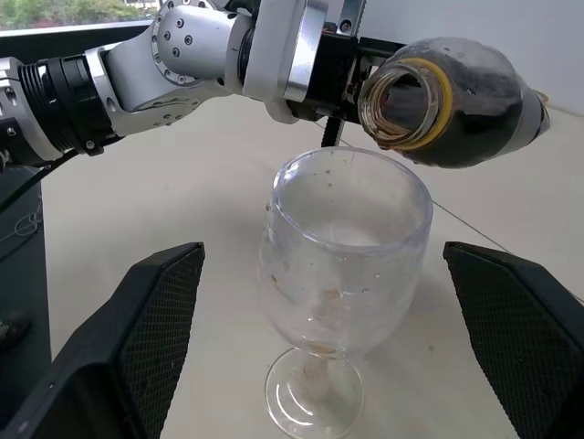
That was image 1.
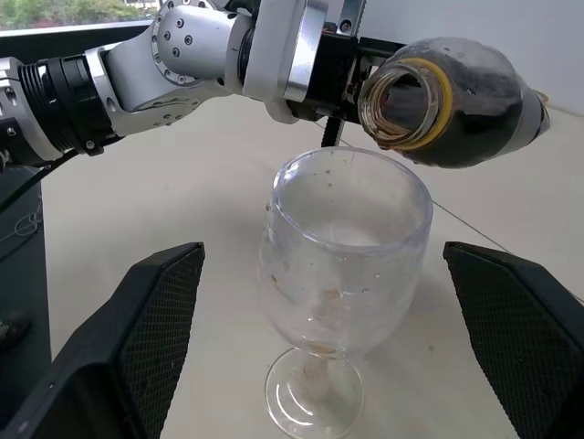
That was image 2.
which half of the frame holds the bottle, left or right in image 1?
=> Right
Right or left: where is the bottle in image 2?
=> Right
